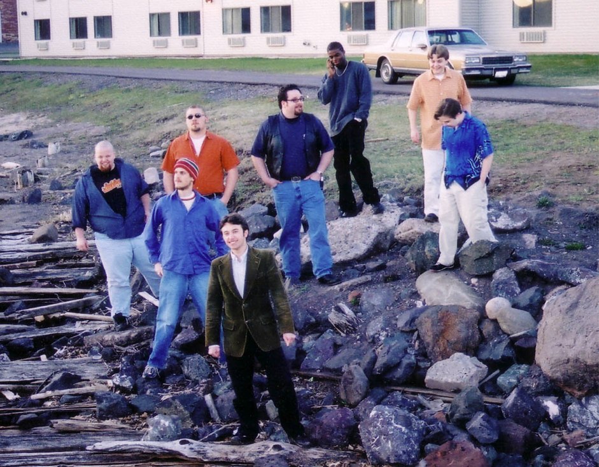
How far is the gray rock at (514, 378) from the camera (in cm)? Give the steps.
Endpoints: (527, 364), (502, 391)
True size: about 31.7 cm
Size in pixels = sqrt((527 - 502)^2 + (391 - 364)^2) = 37 px
Focal length: about 950 px
Depth = focal length * true size / size in pixels = 950 * 31.7 / 37 = 813.9 cm
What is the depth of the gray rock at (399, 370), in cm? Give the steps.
Endpoints: (386, 382), (414, 355)
True size: about 34.3 cm
Size in pixels = sqrt((414 - 386)^2 + (382 - 355)^2) = 39 px
Depth = focal length * true size / size in pixels = 950 * 34.3 / 39 = 835.5 cm
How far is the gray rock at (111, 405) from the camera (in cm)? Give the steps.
Endpoints: (96, 407), (131, 407)
True size: about 31.4 cm
Size in pixels = 131 - 96 = 35 px
Depth = focal length * true size / size in pixels = 950 * 31.4 / 35 = 852.3 cm
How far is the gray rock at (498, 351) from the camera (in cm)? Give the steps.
Endpoints: (477, 352), (514, 352)
True size: about 33.3 cm
Size in pixels = 514 - 477 = 37 px
Depth = focal length * true size / size in pixels = 950 * 33.3 / 37 = 855.0 cm
